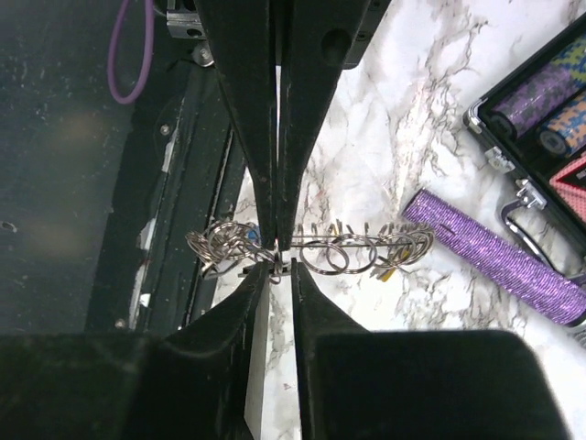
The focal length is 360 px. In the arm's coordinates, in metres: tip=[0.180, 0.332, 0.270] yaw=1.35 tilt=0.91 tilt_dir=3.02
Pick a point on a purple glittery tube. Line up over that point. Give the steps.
Purple glittery tube: pixel (511, 268)
Where the gripper would land: (318, 247)
Error right in the picture ≈ 0.186 m
Error up in the picture ≈ -0.019 m
Picture right, in the arm's axes = (cos(yaw), sin(yaw)) = (cos(1.35), sin(1.35)) = (0.219, 0.976)
Picture up, in the arm's axes = (-sin(yaw), cos(yaw)) = (-0.976, 0.219)
Move = error right × picture right + error up × picture up = 0.186 × (0.219, 0.976) + (-0.019) × (-0.976, 0.219) = (0.059, 0.177) m
Goal = tip + move = (0.180, 0.332) + (0.059, 0.177) = (0.239, 0.509) m
Length of the move = √(0.059² + 0.177²) = 0.187 m
Already lined up (within 0.02 m)? 0.187 ≥ 0.02, so no
